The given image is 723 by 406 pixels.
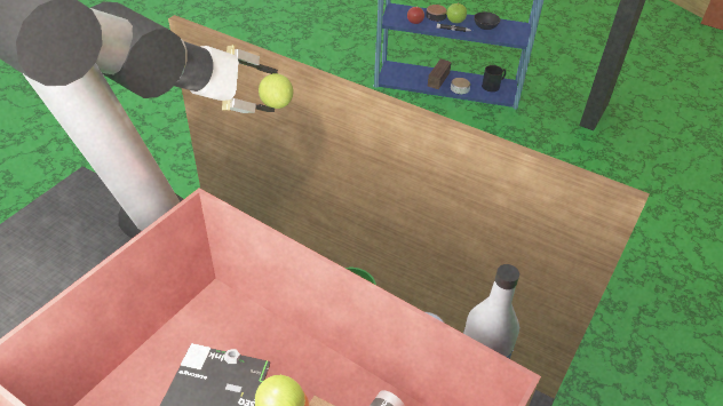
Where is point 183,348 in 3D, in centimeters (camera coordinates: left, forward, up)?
(29.6, 111.6, -24.2)

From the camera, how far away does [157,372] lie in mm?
1083

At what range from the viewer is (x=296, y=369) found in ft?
3.583

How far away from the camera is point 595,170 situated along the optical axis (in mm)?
2542

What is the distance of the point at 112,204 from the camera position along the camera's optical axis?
4.452ft

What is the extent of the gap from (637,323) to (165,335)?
149.9cm

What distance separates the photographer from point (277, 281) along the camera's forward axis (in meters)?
1.096

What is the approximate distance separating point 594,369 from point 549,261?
2.420ft

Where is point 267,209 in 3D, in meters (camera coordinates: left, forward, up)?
(0.248, 1.759, -0.018)

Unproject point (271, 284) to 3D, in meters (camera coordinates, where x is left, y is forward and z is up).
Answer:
(0.149, 1.112, -0.136)

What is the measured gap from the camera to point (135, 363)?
109.4cm

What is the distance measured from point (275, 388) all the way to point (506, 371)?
309 millimetres

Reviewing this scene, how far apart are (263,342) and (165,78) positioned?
18.03 inches

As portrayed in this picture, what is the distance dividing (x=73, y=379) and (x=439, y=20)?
2.128 meters

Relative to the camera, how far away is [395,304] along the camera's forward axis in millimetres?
934

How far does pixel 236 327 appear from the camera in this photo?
45.22 inches

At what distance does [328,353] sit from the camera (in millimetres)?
1115
